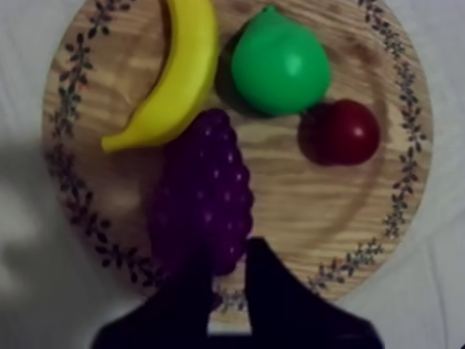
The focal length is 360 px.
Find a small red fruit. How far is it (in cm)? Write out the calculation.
Pixel: (346, 132)
Edges: (339, 100), (339, 165)
Size in pixels = 165 - 100 = 65 px
Real size ≈ 4.7 cm
Distance = focal length × real size / size in pixels = 360 × 4.7 / 65 = 26.0 cm
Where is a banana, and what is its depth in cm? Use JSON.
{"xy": [172, 76], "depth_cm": 23.5}
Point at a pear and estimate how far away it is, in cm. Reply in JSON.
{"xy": [280, 64], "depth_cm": 21.9}
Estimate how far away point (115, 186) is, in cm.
25.8
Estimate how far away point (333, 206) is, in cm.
28.6
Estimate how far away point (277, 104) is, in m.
0.233
